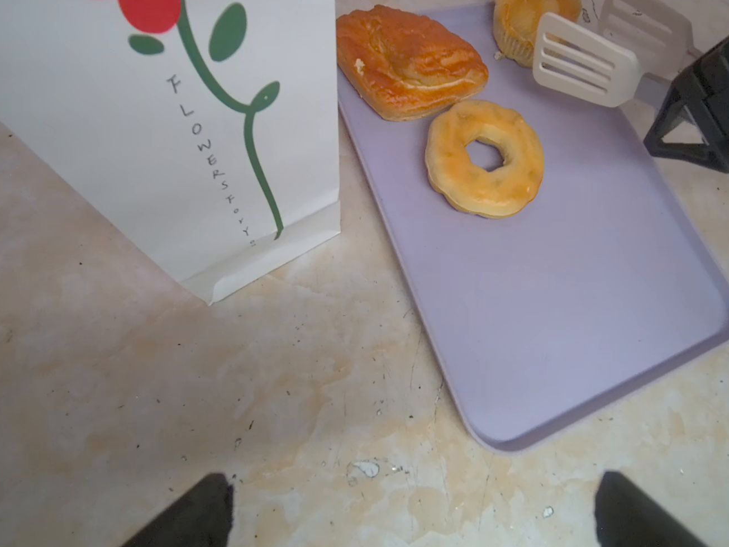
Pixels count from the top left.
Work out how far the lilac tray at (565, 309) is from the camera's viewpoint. 284 mm
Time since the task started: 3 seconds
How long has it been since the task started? 3 seconds
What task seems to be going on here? Bagging baked goods
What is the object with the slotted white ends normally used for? It is normally used for gripping and picking up food.
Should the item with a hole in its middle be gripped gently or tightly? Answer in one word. Gently
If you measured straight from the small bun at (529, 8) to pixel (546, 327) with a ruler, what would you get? 280 mm
